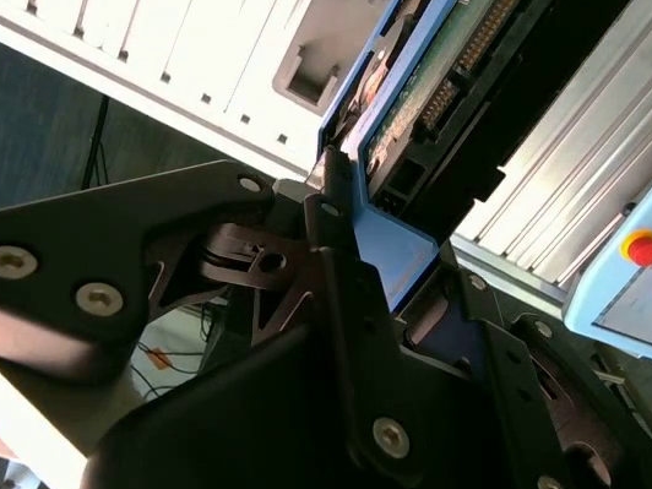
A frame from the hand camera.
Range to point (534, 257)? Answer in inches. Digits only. 21.3
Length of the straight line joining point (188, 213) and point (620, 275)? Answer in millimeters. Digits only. 531
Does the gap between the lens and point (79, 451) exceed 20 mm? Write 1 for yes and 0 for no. 1
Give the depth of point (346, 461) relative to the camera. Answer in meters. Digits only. 0.066
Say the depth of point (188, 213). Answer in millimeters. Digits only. 94
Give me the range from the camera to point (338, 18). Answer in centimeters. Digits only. 41.0
